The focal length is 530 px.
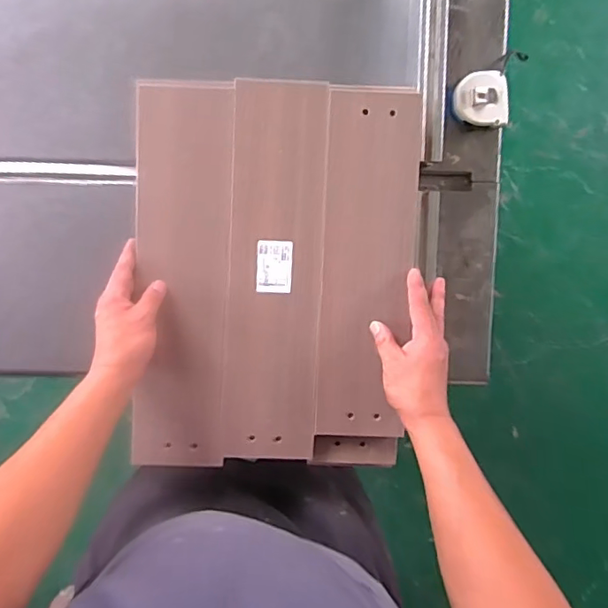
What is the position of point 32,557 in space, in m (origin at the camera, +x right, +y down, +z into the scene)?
(-0.218, 0.202, 0.424)

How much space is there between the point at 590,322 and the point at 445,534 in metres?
1.62

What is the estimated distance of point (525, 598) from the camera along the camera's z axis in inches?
18.73

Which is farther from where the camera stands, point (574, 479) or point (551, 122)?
point (574, 479)

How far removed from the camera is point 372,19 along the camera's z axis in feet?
2.24

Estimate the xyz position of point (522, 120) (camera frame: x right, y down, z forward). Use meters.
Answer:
(0.674, -0.573, 1.633)

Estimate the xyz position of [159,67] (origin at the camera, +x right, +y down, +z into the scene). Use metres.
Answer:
(-0.193, -0.316, 0.670)

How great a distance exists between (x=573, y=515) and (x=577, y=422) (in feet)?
1.02

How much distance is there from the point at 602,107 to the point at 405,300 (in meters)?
1.56

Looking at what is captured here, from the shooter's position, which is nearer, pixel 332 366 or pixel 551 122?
pixel 332 366

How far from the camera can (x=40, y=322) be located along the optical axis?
2.401ft

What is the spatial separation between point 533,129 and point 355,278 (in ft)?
4.22

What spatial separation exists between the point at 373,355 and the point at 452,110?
341 mm

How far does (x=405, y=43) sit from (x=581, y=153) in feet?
4.51

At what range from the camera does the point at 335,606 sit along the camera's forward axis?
1.269ft

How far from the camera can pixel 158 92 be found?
0.59 m

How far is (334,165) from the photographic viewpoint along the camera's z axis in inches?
24.52

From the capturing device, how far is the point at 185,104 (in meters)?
0.59

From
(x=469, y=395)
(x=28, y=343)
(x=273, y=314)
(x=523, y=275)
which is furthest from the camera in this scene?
(x=523, y=275)

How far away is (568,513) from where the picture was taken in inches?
75.19

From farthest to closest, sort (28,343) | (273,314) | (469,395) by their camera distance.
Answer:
(469,395) → (28,343) → (273,314)

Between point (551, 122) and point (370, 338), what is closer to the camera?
point (370, 338)

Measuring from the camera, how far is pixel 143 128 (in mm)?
596
